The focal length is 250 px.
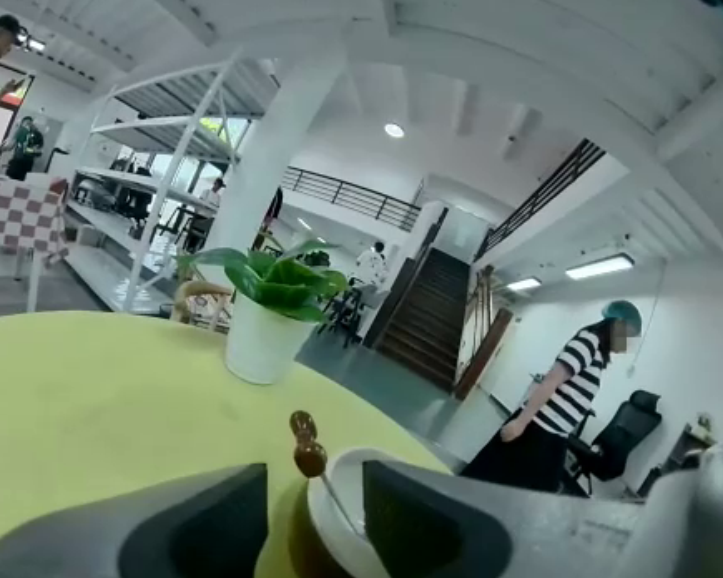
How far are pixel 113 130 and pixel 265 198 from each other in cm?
159.5

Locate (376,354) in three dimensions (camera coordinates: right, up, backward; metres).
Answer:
(0.191, -0.767, -2.919)

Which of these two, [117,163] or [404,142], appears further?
[404,142]

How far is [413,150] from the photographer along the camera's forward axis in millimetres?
5976

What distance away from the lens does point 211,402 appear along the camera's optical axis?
0.194m

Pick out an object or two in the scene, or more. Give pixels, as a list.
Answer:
- striped shirt (569, 404)
- cup (344, 562)

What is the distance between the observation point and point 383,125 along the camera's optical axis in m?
6.049

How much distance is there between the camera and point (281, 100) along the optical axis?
59.78 inches

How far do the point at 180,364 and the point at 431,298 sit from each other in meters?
4.315

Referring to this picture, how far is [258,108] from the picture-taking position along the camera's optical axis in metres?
1.585

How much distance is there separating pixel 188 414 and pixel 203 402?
0.081ft

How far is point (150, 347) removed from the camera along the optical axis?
0.214m

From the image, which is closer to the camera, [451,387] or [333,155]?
[451,387]

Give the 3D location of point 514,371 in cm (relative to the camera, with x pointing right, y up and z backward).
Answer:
(258.9, -125.9, -387.2)

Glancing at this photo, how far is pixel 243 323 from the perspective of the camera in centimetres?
24.0

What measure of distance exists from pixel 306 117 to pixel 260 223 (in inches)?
32.88

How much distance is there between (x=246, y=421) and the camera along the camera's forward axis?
0.198m

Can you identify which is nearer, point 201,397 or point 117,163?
point 201,397
